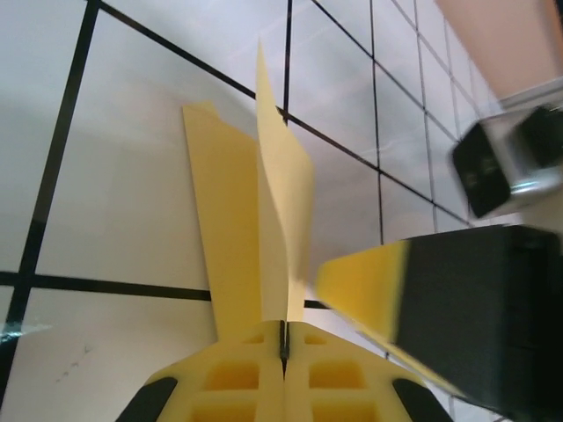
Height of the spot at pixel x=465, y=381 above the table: 77 millimetres
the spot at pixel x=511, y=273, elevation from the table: 91 millimetres
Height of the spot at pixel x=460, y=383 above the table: 75 millimetres
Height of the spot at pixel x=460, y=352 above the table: 76 millimetres
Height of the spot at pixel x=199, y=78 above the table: 0 millimetres
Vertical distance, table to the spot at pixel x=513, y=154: 93 millimetres
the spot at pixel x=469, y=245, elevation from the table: 82 millimetres
